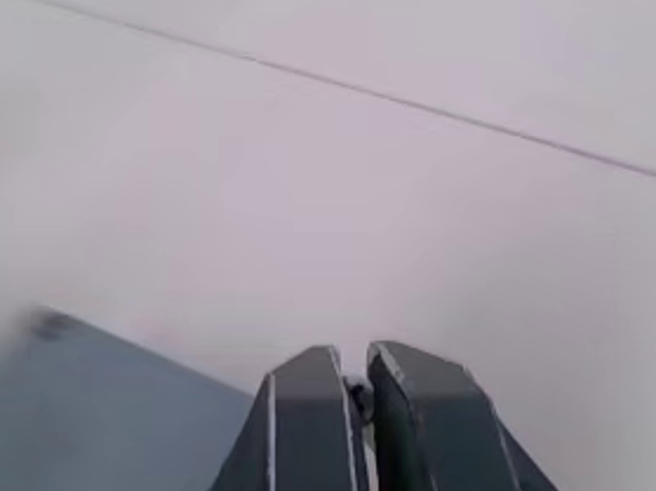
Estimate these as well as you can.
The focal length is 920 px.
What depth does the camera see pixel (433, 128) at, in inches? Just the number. 12.4
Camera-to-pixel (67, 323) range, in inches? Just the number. 7.2
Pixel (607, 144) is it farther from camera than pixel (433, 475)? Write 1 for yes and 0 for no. 1
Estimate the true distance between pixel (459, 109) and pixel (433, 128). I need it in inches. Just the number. 0.5
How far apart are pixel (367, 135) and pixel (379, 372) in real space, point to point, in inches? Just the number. 9.2
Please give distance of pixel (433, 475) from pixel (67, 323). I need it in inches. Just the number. 5.1
